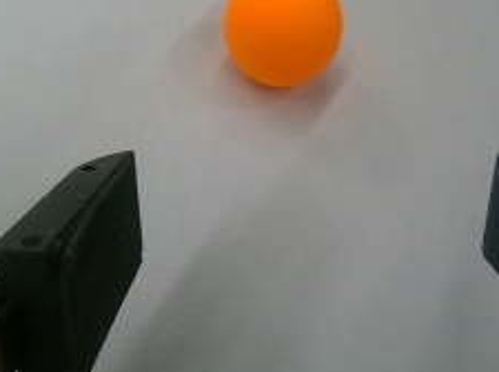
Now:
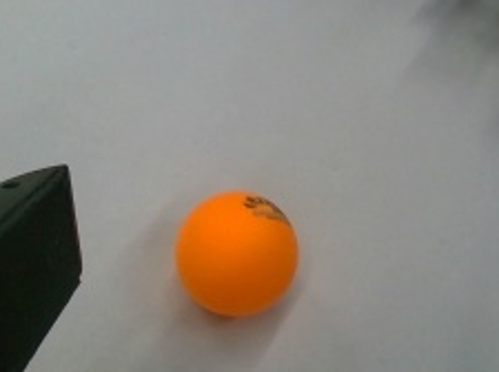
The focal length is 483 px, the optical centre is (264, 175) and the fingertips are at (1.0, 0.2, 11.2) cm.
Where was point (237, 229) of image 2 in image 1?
out of view
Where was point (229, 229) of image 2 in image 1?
out of view
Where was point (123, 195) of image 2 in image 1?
[168, 2]
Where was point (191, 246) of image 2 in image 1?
[241, 19]
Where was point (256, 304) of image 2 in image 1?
[307, 71]
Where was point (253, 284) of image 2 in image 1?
[303, 50]
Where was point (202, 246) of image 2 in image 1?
[252, 16]
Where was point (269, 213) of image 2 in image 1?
out of view
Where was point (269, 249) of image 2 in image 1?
[316, 11]
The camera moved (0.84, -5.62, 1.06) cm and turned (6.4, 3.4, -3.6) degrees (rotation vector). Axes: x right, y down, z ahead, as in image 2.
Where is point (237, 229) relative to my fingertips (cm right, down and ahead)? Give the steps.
In image 1: out of view, so can't triangulate
Estimated depth: about 14.4 cm
Right of the camera = (x - centre x) * depth / focal length = (237 - 264) * 14.4 / 483 = -0.8 cm
Down from the camera = (y - centre y) * depth / focal length = (229 - 175) * 14.4 / 483 = 1.6 cm
Offset = (right, down, depth) - fingertips = (-0.8, 1.6, 14.4) - (1.0, 0.2, 11.2) = (-1.8, 1.4, 3.2) cm
Between the fingers? no
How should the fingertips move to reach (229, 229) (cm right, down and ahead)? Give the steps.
In image 1: out of view, so can't triangulate
Estimated depth: about 14.4 cm
Right of the camera = (x - centre x) * depth / focal length = (229 - 264) * 14.4 / 483 = -1.0 cm
Down from the camera = (y - centre y) * depth / focal length = (229 - 175) * 14.4 / 483 = 1.6 cm
Offset = (right, down, depth) - fingertips = (-1.0, 1.6, 14.4) - (1.0, 0.2, 11.2) = (-2.0, 1.4, 3.2) cm
Between the fingers? no
